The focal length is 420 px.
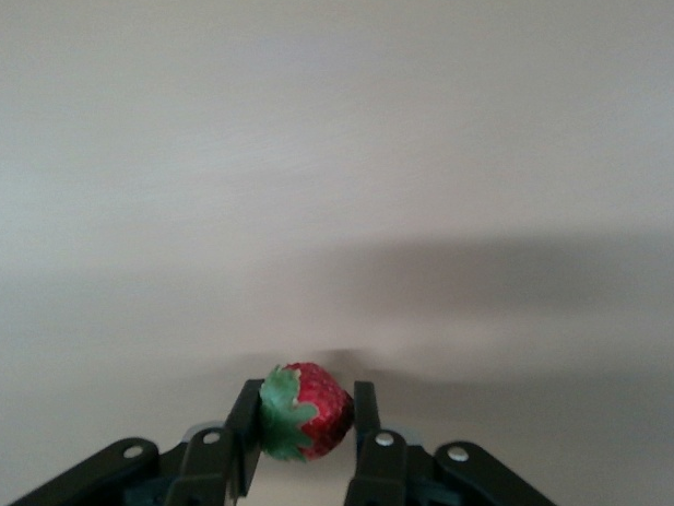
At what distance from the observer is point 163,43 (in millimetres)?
171

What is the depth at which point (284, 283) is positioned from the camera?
174 millimetres

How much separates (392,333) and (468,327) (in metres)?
0.03

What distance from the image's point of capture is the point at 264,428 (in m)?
0.14

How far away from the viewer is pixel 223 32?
0.17 meters

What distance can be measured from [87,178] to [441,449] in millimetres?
174

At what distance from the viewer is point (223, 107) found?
0.17 metres

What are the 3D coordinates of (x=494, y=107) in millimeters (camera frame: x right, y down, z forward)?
(59, -54, 157)

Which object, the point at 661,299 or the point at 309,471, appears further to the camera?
the point at 309,471

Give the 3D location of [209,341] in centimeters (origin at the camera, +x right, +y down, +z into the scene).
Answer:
(-5.5, 3.8, 18.1)

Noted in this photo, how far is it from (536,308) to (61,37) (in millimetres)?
223

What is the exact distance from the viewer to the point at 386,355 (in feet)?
0.56

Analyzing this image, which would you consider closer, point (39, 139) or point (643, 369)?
point (643, 369)

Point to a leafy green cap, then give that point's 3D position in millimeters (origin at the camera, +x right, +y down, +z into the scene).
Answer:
(279, 419), at (-18, 53, 134)

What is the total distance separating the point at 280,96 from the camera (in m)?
0.17

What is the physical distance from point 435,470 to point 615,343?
9.7cm

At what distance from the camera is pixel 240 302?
0.18 metres
